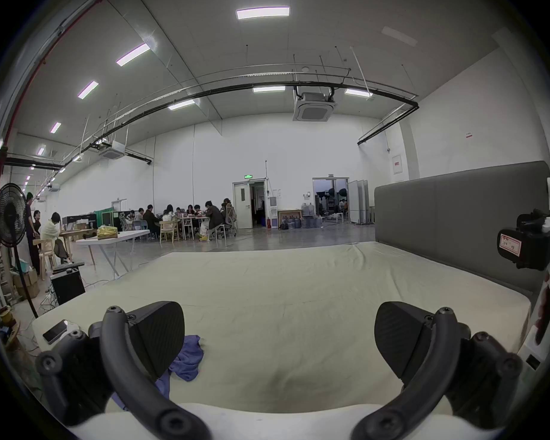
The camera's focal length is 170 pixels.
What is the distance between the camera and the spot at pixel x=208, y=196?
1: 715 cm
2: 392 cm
1
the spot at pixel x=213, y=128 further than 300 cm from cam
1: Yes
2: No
1
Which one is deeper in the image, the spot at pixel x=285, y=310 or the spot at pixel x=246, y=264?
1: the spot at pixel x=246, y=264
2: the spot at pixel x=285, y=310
1
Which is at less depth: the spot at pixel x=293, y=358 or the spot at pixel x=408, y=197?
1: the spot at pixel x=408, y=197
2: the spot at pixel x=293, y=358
2
